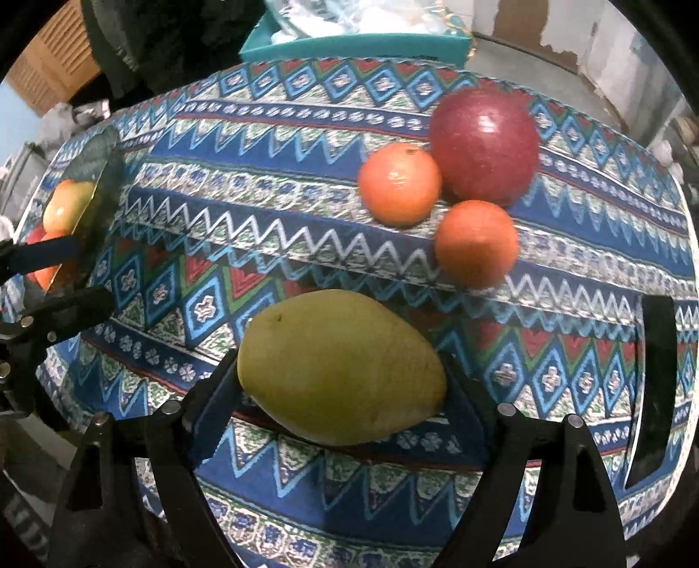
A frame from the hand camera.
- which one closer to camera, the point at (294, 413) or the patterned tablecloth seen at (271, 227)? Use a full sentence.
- In the depth comparison of the point at (294, 413) and the patterned tablecloth seen at (271, 227), the closer one is the point at (294, 413).
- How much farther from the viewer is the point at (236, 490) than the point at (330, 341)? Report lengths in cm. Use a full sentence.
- The point at (236, 490) is farther from the camera than the point at (330, 341) by 2.8cm.
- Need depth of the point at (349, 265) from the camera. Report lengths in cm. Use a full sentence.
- Looking through the camera, the point at (349, 265) is about 15.3cm away.
